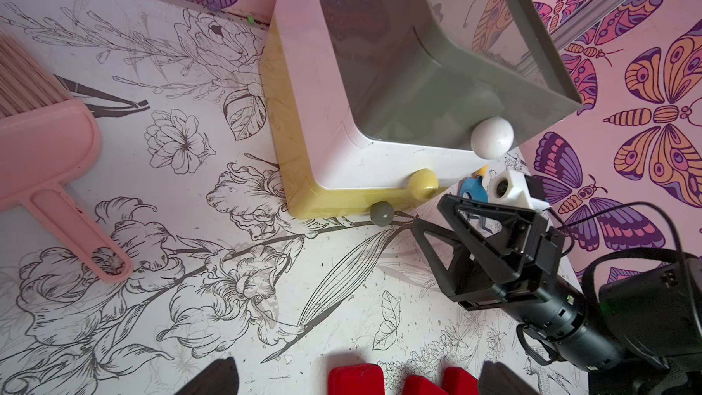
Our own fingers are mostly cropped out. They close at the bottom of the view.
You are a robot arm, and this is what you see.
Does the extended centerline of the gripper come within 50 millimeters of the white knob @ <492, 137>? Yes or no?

no

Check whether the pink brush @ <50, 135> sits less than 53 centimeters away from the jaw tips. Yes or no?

yes

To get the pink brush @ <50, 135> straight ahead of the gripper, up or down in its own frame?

up

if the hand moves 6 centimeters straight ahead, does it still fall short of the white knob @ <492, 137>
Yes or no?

yes

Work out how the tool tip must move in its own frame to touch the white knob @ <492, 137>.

96 millimeters right, 57 millimeters up, 133 millimeters forward

